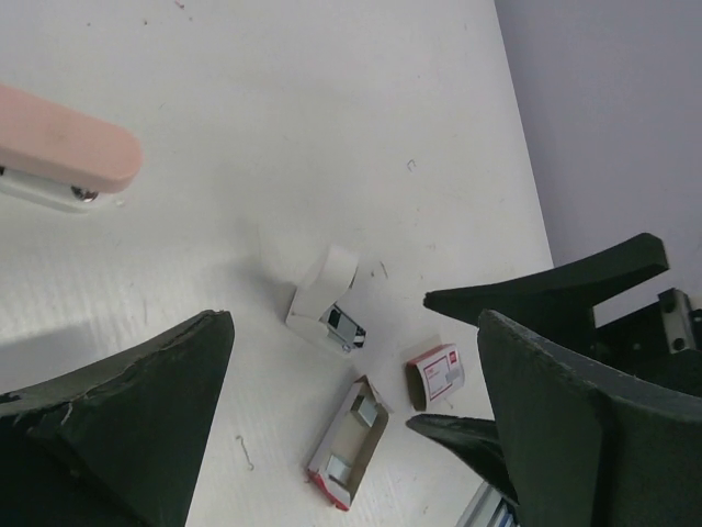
Measure the sideways offset of the pink stapler from the jaws. Tell me briefly.
About 9.8 cm left, I think.
Looking down the gripper's axis, how far ahead of the tips is the pink stapler? Tell me briefly.
3.8 cm ahead.
